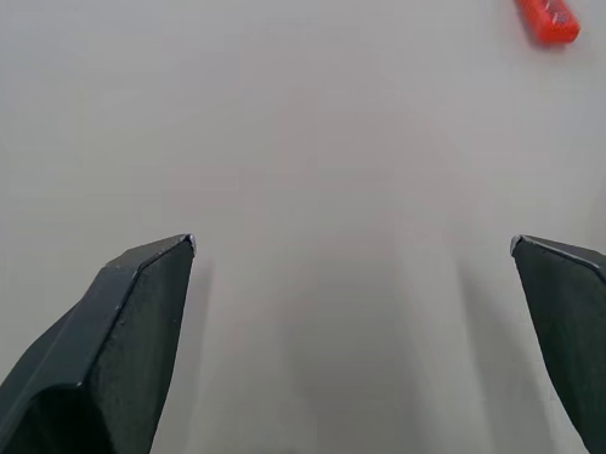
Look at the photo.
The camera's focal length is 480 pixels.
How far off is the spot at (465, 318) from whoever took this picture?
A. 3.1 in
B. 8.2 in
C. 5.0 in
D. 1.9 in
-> C. 5.0 in
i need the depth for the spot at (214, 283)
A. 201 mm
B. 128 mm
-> B. 128 mm
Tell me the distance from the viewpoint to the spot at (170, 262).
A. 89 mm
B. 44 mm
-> A. 89 mm
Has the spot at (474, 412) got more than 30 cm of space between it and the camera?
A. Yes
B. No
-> B. No
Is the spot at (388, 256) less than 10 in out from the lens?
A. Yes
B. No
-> A. Yes
